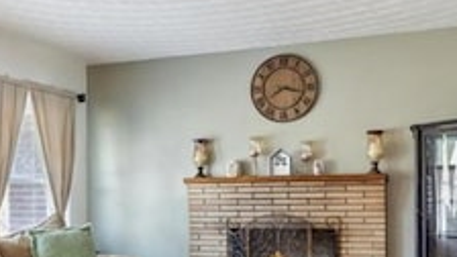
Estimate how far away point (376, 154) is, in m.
4.941
